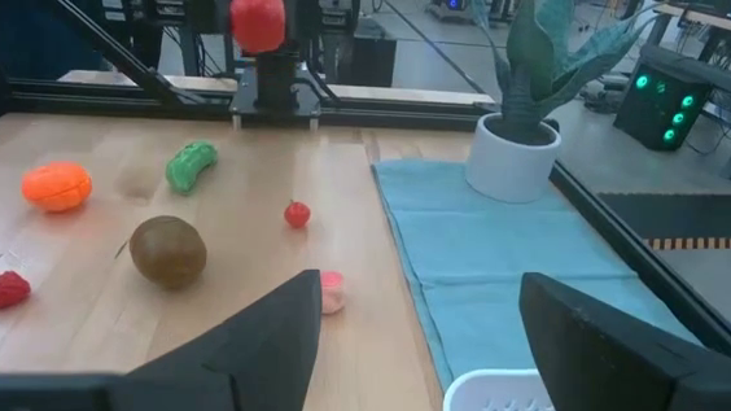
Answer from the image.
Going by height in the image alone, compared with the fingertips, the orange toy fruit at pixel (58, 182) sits higher.
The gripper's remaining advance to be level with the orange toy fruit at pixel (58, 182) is 0.275 meters.
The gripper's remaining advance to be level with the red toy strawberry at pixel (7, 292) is 0.166 meters.
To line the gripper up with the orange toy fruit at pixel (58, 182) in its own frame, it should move 0.304 meters to the left and 0.037 meters down.
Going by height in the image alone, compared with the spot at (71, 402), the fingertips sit higher.
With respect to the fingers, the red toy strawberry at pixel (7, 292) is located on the left.
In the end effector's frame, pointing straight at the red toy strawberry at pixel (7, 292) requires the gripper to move down.
